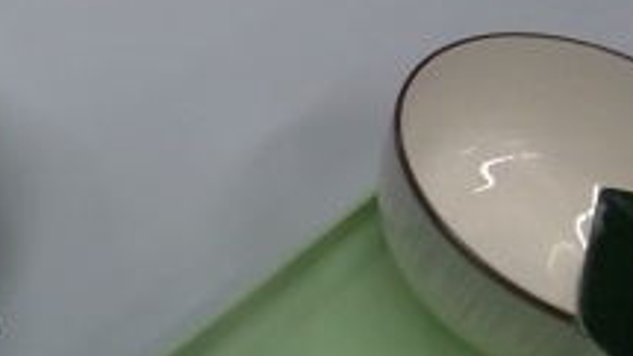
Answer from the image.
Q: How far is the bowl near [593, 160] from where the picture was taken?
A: 24.2 centimeters
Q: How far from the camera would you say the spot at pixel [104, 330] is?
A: 19.7 centimeters
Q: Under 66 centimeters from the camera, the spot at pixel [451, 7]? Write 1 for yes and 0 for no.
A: 1
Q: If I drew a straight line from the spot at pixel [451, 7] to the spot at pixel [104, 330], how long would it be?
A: 25.0 centimeters
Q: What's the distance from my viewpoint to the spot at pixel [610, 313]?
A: 9.0 centimeters
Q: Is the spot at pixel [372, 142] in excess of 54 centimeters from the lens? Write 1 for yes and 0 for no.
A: 0
